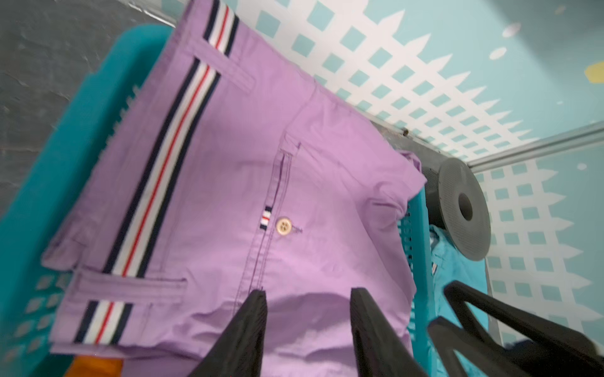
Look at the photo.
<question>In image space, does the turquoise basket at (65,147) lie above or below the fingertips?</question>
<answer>above</answer>
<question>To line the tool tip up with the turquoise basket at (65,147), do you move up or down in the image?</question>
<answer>up</answer>
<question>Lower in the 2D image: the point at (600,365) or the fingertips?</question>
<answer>the point at (600,365)</answer>
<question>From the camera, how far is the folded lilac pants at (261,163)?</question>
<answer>roughly 193 mm</answer>
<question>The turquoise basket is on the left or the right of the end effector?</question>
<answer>left</answer>
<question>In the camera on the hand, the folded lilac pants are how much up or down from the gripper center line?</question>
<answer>17 mm up</answer>
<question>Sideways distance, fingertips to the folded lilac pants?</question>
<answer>38 mm left</answer>
